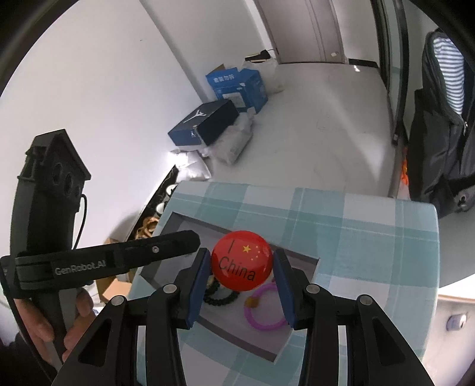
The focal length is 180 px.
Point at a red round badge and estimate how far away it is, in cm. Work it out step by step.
Location: (241, 257)
Edge pixels: (211, 261), (272, 261)
Apparent size = 272 - 211 = 61 px
Actual size ≈ 3.9 cm
Depth = focal length * actual size / apparent size = 180 * 3.9 / 61 = 11.5 cm
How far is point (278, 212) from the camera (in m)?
0.236
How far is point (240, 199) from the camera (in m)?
0.268
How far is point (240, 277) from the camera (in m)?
0.108
